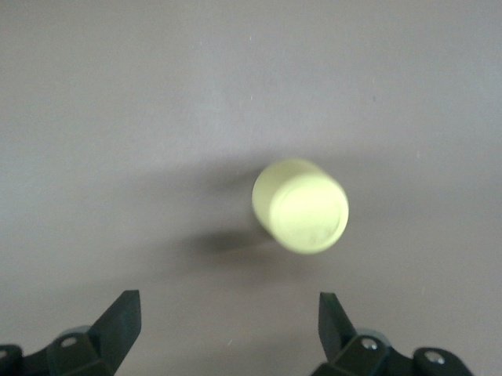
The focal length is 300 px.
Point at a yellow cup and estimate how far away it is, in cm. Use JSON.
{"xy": [303, 205], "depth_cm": 20.7}
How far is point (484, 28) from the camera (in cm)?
28.2
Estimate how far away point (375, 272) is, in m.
0.306
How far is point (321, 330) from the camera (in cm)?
14.3
